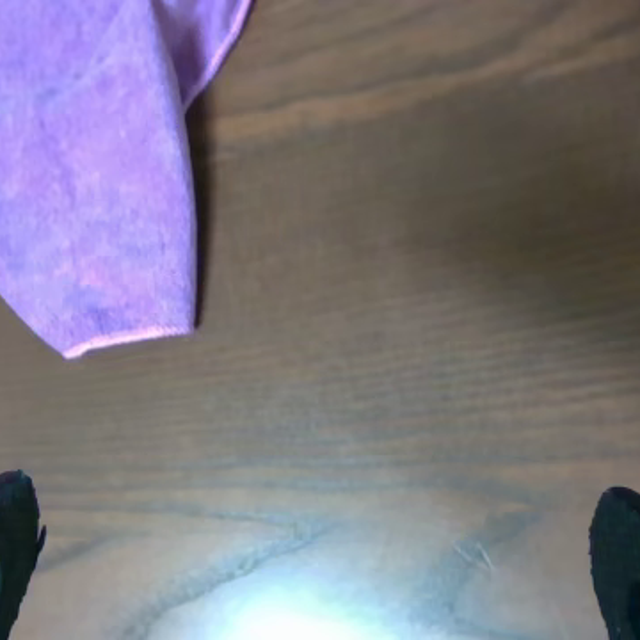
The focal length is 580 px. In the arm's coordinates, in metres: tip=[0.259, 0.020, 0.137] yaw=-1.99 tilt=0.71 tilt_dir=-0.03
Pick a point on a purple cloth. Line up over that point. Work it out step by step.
Purple cloth: at (36, 91)
Spot straight below the gripper: (428, 481)
Error right in the picture ~ -0.214 m
Error up in the picture ~ 0.211 m
Picture right, in the arm's axes = (cos(yaw), sin(yaw)) = (cos(-1.99), sin(-1.99)) = (-0.407, -0.913)
Picture up, in the arm's axes = (-sin(yaw), cos(yaw)) = (0.913, -0.407)
Move = error right * picture right + error up * picture up = -0.214 * (-0.407, -0.913) + 0.211 * (0.913, -0.407) = (0.280, 0.110) m
New position = tip + move = (0.259, 0.020) + (0.280, 0.110) = (0.539, 0.130) m
Distance to move = sqrt(0.280**2 + 0.110**2) = 0.301 m
Lined up already (within 0.02 m)? 0.301 >= 0.02, so no
